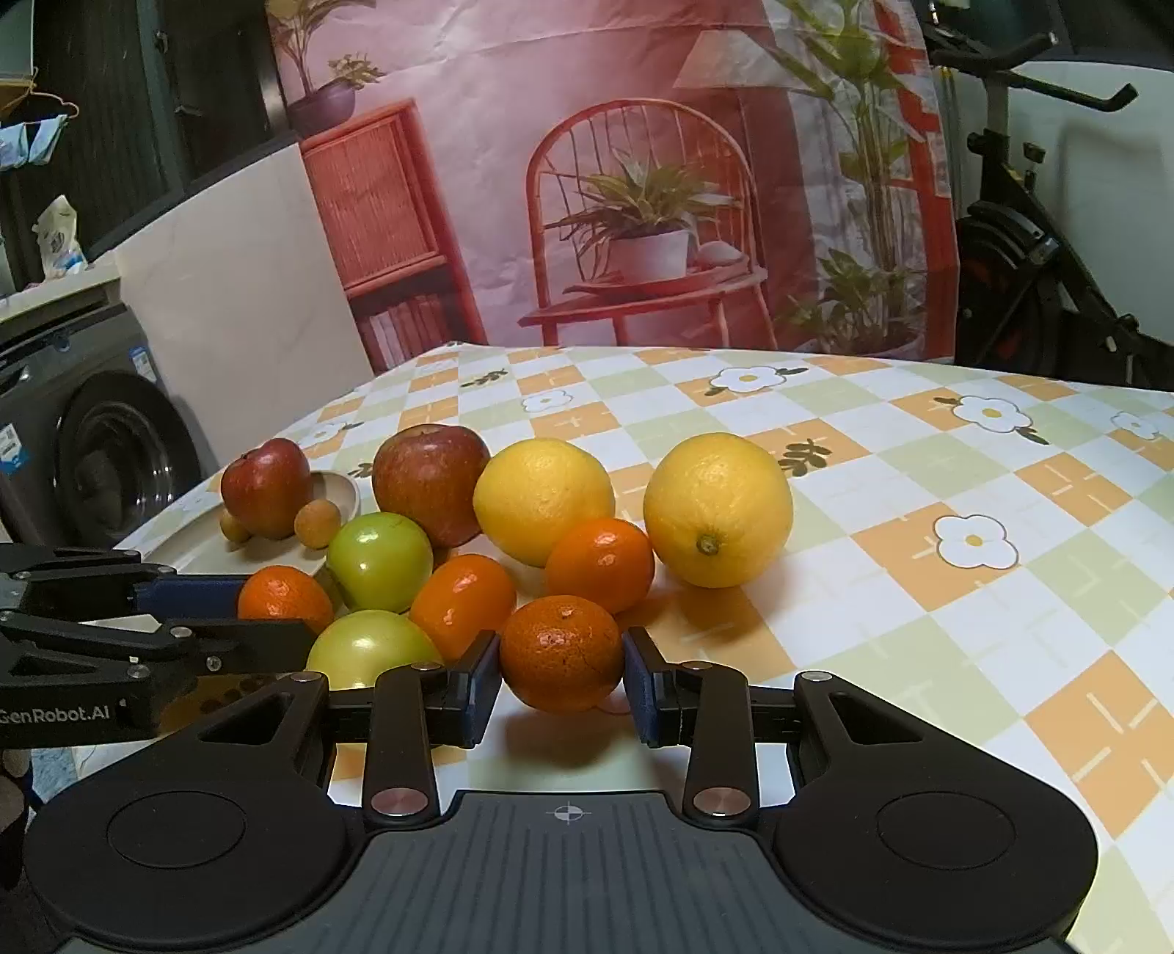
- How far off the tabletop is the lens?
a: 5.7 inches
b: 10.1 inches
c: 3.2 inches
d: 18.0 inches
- a
